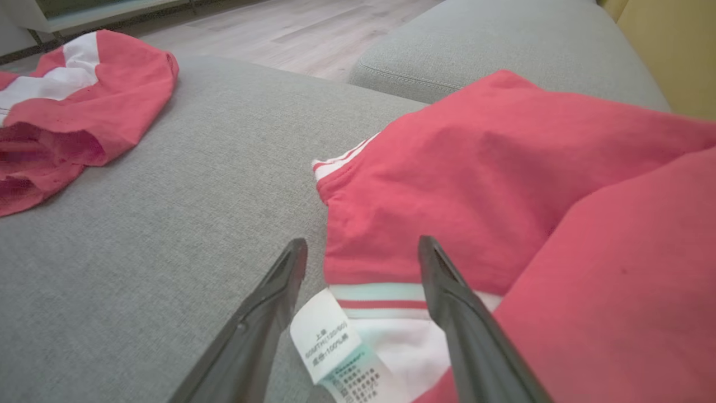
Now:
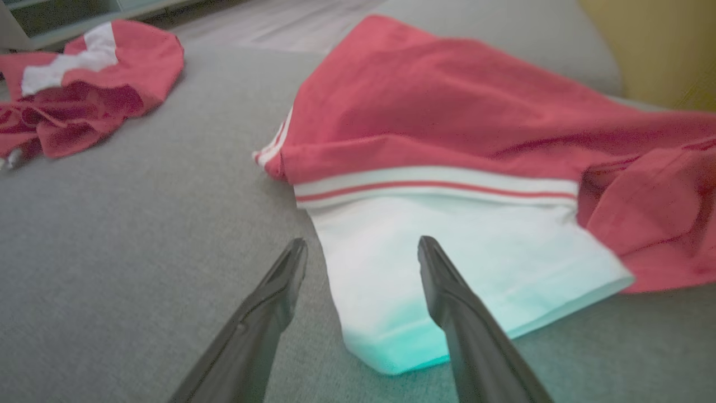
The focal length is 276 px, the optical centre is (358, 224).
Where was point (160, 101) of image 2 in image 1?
[131, 144]
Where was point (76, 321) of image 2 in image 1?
out of view
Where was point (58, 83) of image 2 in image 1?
[2, 120]
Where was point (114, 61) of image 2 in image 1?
[92, 81]
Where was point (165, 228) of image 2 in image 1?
[88, 377]
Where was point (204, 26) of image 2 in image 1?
[226, 20]
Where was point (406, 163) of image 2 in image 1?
hidden
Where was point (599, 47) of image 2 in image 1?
[655, 97]
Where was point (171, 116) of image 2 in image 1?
[139, 170]
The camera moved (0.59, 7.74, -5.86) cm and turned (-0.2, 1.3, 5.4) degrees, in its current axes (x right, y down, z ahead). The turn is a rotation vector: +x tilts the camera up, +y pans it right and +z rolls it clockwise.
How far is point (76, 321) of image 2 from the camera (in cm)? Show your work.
In image 1: out of view, so can't triangulate
Depth ≈ 14.6 cm
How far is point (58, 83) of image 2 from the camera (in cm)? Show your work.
In image 1: (2, 120)
Lens distortion: too large to triangulate
Depth ≈ 22.6 cm
